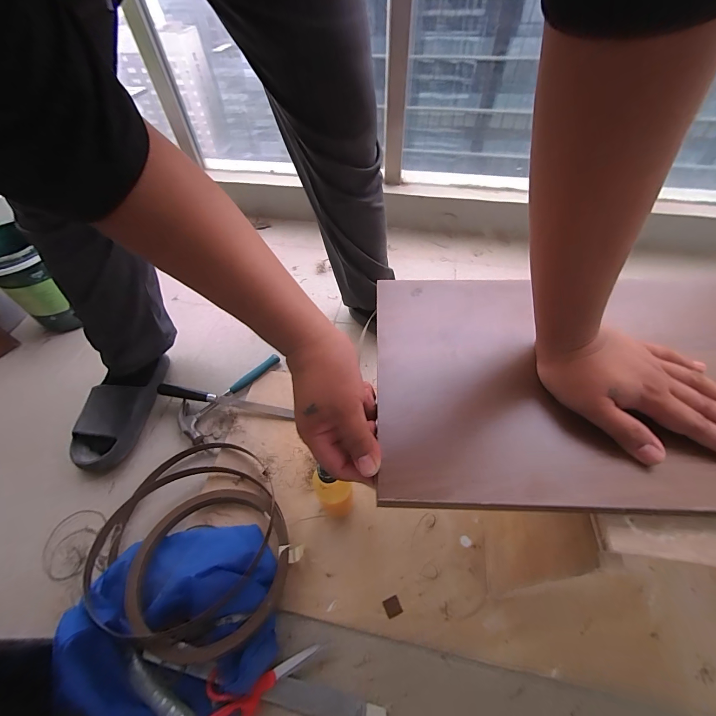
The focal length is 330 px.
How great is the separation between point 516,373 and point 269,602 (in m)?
0.456

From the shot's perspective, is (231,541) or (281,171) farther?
(281,171)

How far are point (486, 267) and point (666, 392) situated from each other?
756 mm

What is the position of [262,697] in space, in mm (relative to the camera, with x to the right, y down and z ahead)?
(-124, 442, 425)

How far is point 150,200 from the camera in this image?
0.247 metres

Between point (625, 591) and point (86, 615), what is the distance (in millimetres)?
754

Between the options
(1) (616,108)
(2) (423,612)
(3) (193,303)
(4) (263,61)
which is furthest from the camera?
(3) (193,303)

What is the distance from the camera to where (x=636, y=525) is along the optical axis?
25.8 cm

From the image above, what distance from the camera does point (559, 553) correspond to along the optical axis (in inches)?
12.53

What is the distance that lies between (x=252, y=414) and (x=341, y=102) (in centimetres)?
54.4

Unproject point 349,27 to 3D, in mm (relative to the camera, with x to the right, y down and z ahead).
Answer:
(-9, -377, 372)

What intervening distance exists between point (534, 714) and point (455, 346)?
0.478m

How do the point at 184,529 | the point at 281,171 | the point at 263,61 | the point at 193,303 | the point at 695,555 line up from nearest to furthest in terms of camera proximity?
the point at 695,555 → the point at 263,61 → the point at 184,529 → the point at 193,303 → the point at 281,171

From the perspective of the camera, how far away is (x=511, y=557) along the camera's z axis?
1.400 ft

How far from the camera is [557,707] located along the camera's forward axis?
41.4 centimetres

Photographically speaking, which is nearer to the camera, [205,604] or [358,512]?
[205,604]

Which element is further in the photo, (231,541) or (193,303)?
(193,303)

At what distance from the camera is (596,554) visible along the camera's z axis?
0.266 m

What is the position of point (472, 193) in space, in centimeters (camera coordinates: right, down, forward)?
(34.9, -50.2, 99.8)

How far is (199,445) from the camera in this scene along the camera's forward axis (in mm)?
654

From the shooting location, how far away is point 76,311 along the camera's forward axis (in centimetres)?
56.7

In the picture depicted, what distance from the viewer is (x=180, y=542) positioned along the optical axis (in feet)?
1.703

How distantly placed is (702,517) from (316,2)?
0.610m
